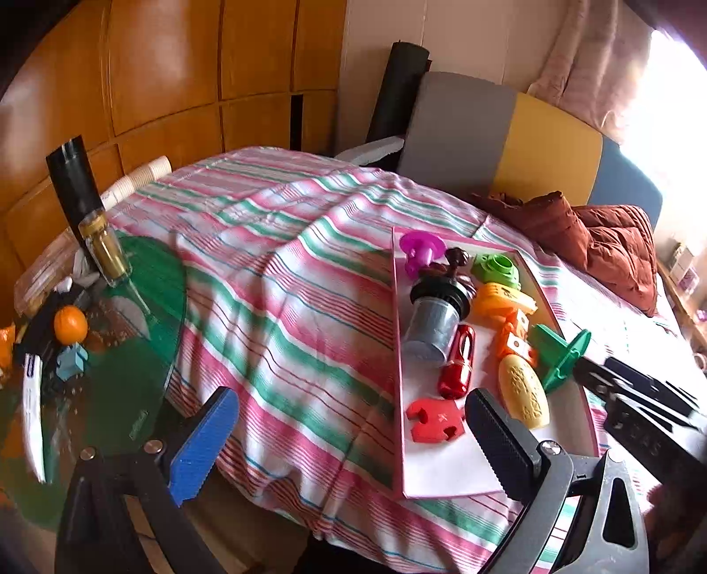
[request] Give me the range from the camera to the spot at x=356, y=200. Give it in inches. Just the number.
[reply] 16.6
[request] Along the viewing direction, how far away is the shiny red cylinder near x=457, y=362 (inches)? Just the number.
[reply] 8.0
[request] I'd like the distance from the camera to the pink-rimmed white tray near x=442, y=479. Give it in inches. Just the number.
[reply] 6.3
[request] Depth of the tipped grey cup near x=431, y=326 from the viewer (inches)? Just the number.
[reply] 8.0
[request] At what distance from the camera does the yellow corn cob near x=523, y=390 appear (inches)? Just the number.
[reply] 7.2
[request] Camera distance of the green peg near x=559, y=353 (inches)? Just the number.
[reply] 7.6
[request] Please compare the spot at x=148, y=168 and the spot at x=224, y=288 and say which is nearer to the camera.
[reply] spot at x=224, y=288
[request] Would the spot at x=229, y=296 be farther from the viewpoint than the spot at x=417, y=502?
[reply] yes
